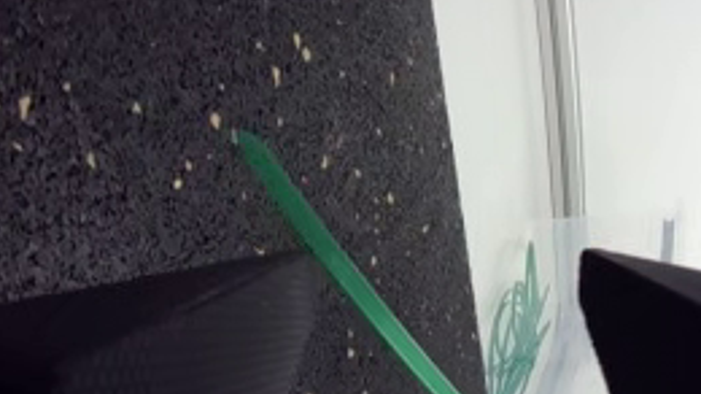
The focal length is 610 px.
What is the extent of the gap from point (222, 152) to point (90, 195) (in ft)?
0.194

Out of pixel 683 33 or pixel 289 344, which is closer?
pixel 289 344

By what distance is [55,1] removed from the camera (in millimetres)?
145

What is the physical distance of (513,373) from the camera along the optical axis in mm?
598

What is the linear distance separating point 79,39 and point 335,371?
0.194 metres

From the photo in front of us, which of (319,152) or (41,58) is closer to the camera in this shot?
(41,58)

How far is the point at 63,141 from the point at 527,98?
0.562m

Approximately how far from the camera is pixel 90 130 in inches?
6.38

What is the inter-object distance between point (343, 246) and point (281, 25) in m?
0.109

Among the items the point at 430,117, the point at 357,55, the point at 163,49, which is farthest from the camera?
the point at 430,117

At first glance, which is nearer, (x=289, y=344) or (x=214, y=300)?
(x=214, y=300)

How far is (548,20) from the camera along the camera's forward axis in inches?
26.46

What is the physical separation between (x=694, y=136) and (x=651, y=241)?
0.181 metres

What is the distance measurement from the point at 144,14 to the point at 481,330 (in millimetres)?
428

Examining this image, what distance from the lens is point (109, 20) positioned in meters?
0.162

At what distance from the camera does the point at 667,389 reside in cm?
7.8

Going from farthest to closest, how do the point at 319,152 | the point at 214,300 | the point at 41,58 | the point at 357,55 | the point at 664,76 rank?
the point at 664,76 → the point at 357,55 → the point at 319,152 → the point at 41,58 → the point at 214,300

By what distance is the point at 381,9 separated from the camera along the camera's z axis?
0.306 meters

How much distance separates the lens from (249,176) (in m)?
0.226

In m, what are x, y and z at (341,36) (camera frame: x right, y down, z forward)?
(-0.005, -0.073, 0.274)

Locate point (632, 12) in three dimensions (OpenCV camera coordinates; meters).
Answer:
(0.333, -0.216, 0.650)

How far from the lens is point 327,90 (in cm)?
26.8

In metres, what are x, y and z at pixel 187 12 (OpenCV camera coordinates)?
(-0.055, -0.058, 0.190)
